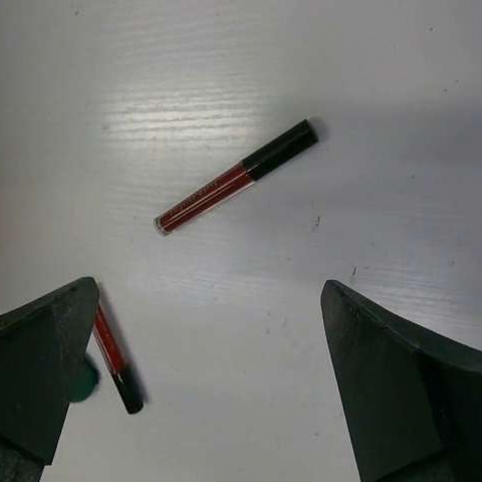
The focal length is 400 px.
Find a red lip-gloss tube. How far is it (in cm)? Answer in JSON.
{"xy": [301, 136], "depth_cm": 19.4}
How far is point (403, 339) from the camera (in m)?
0.088
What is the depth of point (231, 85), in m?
0.204
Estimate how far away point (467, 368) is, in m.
0.068
